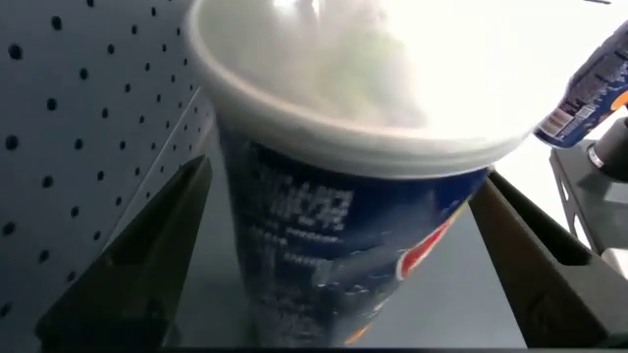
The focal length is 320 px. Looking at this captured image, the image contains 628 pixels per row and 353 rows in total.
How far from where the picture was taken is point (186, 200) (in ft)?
0.33

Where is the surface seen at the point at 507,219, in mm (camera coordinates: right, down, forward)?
(57, 11, 94)

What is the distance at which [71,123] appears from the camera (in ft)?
0.57

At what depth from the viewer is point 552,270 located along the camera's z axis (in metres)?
0.08

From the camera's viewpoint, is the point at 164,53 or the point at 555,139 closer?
the point at 164,53

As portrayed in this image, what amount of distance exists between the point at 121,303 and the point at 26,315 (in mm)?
140

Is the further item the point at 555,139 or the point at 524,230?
the point at 555,139

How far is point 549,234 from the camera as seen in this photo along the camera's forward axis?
0.09 m

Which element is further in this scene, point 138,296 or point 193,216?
point 193,216

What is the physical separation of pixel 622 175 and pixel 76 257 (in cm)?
65.2

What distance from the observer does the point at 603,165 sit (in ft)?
1.56

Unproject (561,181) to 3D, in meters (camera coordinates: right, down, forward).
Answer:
(0.404, -0.001, 0.516)

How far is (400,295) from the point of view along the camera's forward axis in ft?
0.80

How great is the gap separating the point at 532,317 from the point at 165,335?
3.55 inches

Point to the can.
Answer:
(334, 244)

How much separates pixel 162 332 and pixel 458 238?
26.6 centimetres

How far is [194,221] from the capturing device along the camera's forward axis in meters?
0.11

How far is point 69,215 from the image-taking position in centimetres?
17.9
